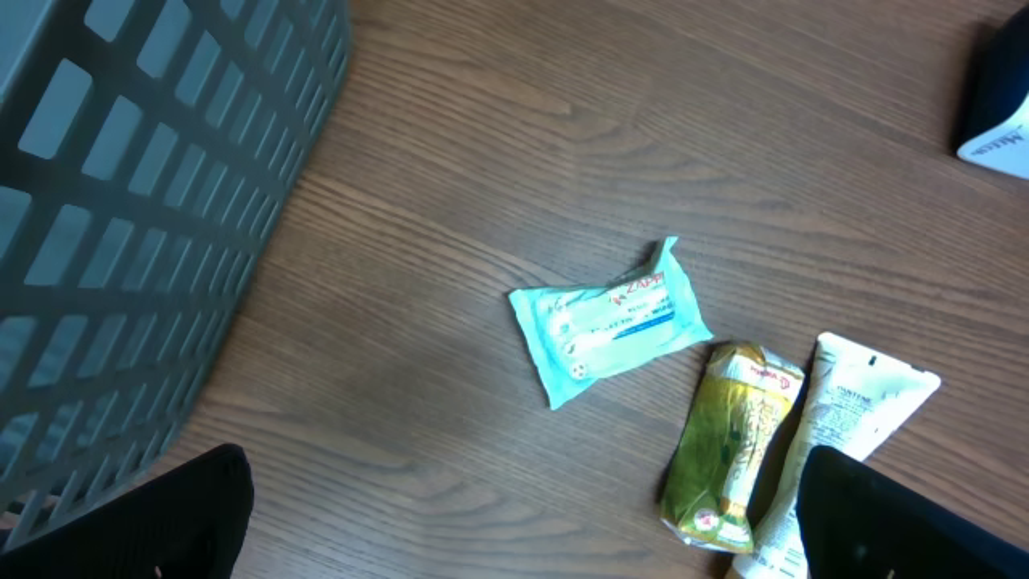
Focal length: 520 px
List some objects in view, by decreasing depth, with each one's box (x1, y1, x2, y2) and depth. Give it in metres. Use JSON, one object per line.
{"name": "white tube", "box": [727, 333, 941, 579], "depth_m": 0.357}
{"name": "light blue tissue packet", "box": [510, 236, 712, 410], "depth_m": 0.351}
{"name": "green plastic packet", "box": [661, 343, 804, 553], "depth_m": 0.341}
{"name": "gray plastic basket", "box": [0, 0, 349, 550], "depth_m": 0.185}

